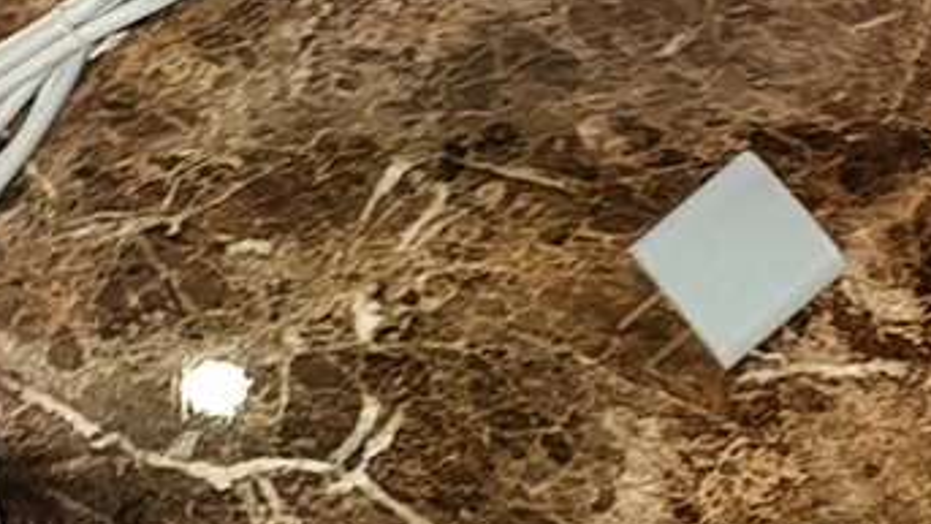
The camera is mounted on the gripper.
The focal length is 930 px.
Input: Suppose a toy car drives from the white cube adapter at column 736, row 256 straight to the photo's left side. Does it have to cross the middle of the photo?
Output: Yes.
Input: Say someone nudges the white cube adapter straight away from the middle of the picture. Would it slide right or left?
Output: Right.
